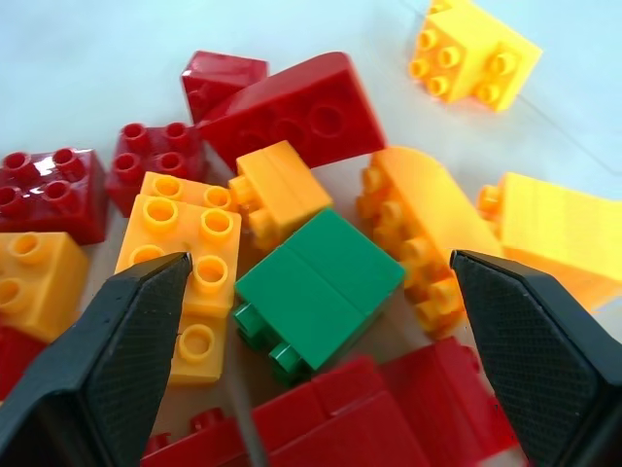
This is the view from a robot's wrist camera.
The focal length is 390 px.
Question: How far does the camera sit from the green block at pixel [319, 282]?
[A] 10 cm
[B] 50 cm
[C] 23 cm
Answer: [A]

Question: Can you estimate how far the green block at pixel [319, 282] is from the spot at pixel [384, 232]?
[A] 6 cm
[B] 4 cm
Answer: [B]

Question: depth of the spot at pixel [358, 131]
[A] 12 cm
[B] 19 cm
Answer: [A]

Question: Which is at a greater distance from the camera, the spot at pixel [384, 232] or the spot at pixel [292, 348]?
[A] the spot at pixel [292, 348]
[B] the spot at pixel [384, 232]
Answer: [B]

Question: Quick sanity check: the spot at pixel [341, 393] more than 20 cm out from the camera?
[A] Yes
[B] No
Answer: [B]

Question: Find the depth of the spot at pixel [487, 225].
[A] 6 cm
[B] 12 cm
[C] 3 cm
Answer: [B]

